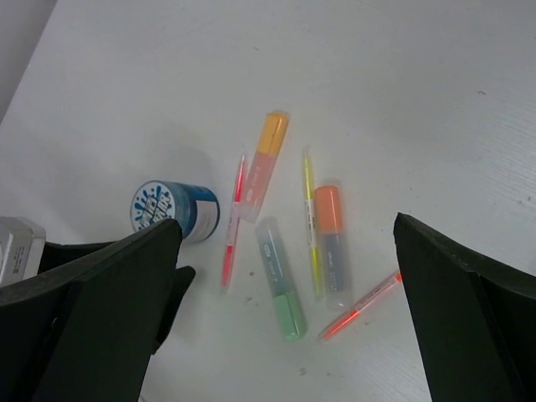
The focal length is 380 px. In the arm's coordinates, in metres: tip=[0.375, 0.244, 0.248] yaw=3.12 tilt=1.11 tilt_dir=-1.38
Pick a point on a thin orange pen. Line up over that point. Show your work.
Thin orange pen: at (349, 314)
Going straight down, the gripper lands at: (387, 240)
Gap right in the picture ≈ -0.040 m
Gap up in the picture ≈ -0.068 m
Picture right, in the arm's axes = (cos(yaw), sin(yaw)) = (cos(3.12), sin(3.12)) = (-1.000, 0.022)
Picture up, in the arm's axes = (-sin(yaw), cos(yaw)) = (-0.022, -1.000)
Move = gap right × picture right + gap up × picture up = -0.040 × (-1.000, 0.022) + (-0.068) × (-0.022, -1.000) = (0.041, 0.067) m
Goal = tip + move = (0.375, 0.244) + (0.041, 0.067) = (0.416, 0.311) m
Length of the move = √(0.041² + 0.067²) = 0.079 m
Lined up before the move (within 0.02 m)? 0.079 ≥ 0.02, so no
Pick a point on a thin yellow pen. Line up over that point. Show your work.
Thin yellow pen: at (307, 167)
Going straight down, the gripper lands at: (387, 240)
Gap right in the picture ≈ -0.076 m
Gap up in the picture ≈ 0.075 m
Picture right, in the arm's axes = (cos(yaw), sin(yaw)) = (cos(3.12), sin(3.12)) = (-1.000, 0.022)
Picture up, in the arm's axes = (-sin(yaw), cos(yaw)) = (-0.022, -1.000)
Move = gap right × picture right + gap up × picture up = -0.076 × (-1.000, 0.022) + 0.075 × (-0.022, -1.000) = (0.074, -0.077) m
Goal = tip + move = (0.375, 0.244) + (0.074, -0.077) = (0.449, 0.167) m
Length of the move = √(0.074² + (-0.077)²) = 0.107 m
Lined up before the move (within 0.02 m)? 0.107 ≥ 0.02, so no
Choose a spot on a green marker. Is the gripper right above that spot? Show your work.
Green marker: at (290, 317)
Going straight down, the gripper lands at: (387, 240)
Gap right in the picture ≈ -0.095 m
Gap up in the picture ≈ -0.072 m
Picture right, in the arm's axes = (cos(yaw), sin(yaw)) = (cos(3.12), sin(3.12)) = (-1.000, 0.022)
Picture up, in the arm's axes = (-sin(yaw), cos(yaw)) = (-0.022, -1.000)
Move = gap right × picture right + gap up × picture up = -0.095 × (-1.000, 0.022) + (-0.072) × (-0.022, -1.000) = (0.097, 0.070) m
Goal = tip + move = (0.375, 0.244) + (0.097, 0.070) = (0.472, 0.314) m
Length of the move = √(0.097² + 0.070²) = 0.120 m
Lined up (within 0.02 m)? 0.120 ≥ 0.02, so no
